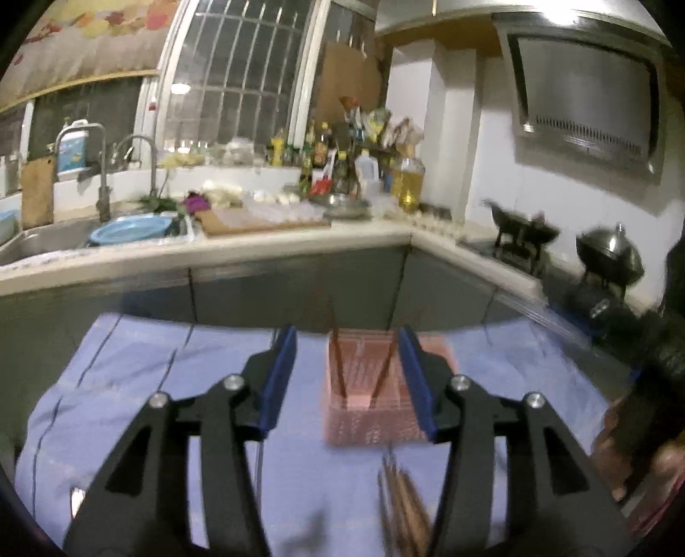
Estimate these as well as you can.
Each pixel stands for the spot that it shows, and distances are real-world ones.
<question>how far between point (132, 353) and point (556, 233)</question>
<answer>About 1227 mm, straight-line.</answer>
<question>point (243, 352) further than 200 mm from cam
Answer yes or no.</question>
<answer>Yes</answer>
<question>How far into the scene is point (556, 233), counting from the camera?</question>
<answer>733 mm, roughly.</answer>
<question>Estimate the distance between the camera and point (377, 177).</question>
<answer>Somewhere near 1124 mm.</answer>
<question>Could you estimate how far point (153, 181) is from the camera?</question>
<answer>The depth is 697 mm.</answer>
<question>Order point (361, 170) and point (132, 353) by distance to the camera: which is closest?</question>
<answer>Point (132, 353) is nearer.</answer>
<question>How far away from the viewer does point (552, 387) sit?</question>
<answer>Depth: 392 mm.</answer>
